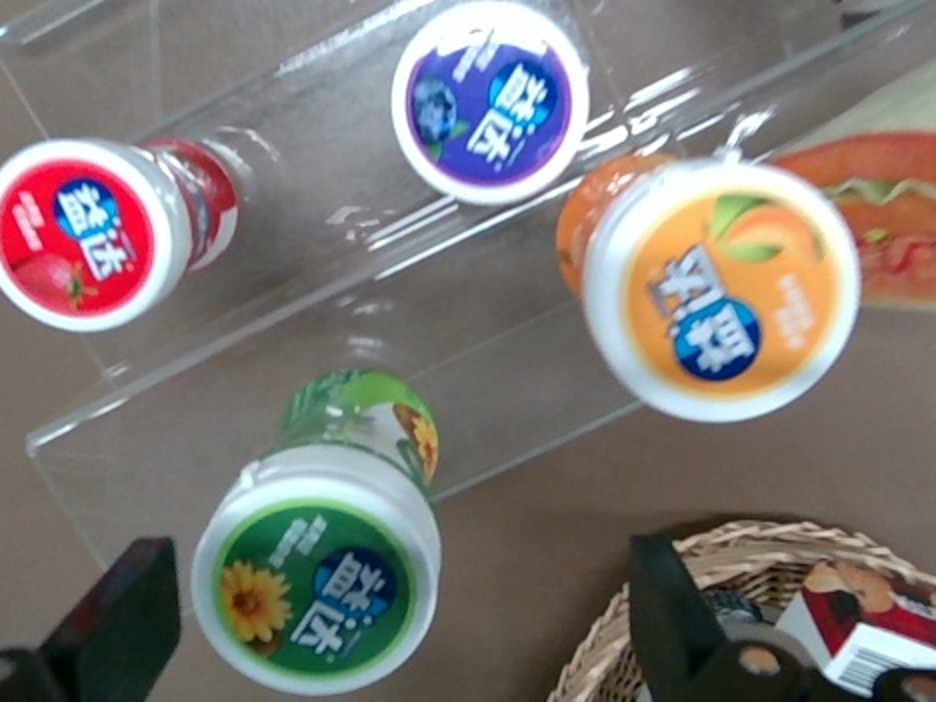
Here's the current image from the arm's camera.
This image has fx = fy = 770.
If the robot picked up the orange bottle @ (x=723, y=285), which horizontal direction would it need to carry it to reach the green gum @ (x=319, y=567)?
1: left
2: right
1: left
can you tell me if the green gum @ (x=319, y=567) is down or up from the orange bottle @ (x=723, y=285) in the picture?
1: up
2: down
2: down
